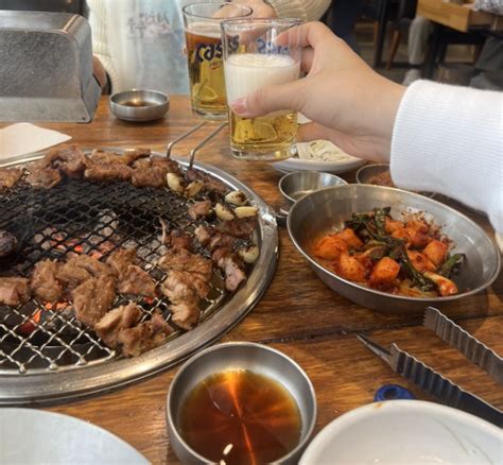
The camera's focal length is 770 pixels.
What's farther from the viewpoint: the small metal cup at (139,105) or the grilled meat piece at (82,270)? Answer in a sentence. Between the small metal cup at (139,105) and the grilled meat piece at (82,270), the object deeper in the scene is the small metal cup.
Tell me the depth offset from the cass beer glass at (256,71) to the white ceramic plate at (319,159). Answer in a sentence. The additional distance from the camera to the white ceramic plate at (319,159), beyond the cass beer glass at (256,71), is 190 mm.
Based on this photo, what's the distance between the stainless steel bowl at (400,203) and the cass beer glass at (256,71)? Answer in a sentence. The Euclidean distance from the stainless steel bowl at (400,203) to the cass beer glass at (256,71) measures 187 mm.
